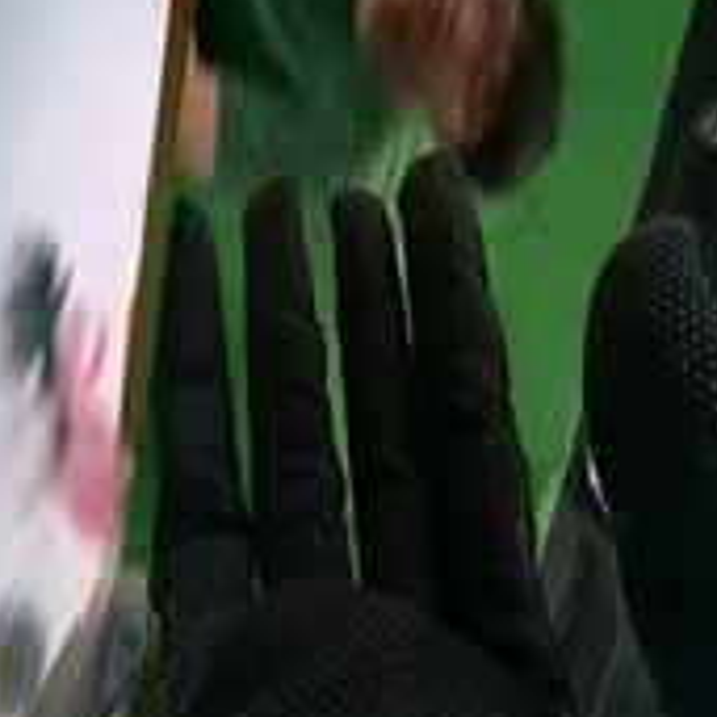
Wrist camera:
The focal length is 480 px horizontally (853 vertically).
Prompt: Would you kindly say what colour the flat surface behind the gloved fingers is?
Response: Green

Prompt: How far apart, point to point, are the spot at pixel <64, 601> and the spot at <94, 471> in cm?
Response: Approx. 9.4 cm

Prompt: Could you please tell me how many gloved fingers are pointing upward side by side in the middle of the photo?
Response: There are four gloved fingers pointing upward.

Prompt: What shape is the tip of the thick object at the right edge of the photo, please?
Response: Rounded

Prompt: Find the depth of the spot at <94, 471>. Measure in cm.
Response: Approx. 27.6 cm

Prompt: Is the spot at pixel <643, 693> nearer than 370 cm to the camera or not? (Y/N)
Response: Y

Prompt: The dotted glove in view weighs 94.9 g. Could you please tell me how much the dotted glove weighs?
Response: 94.9 g

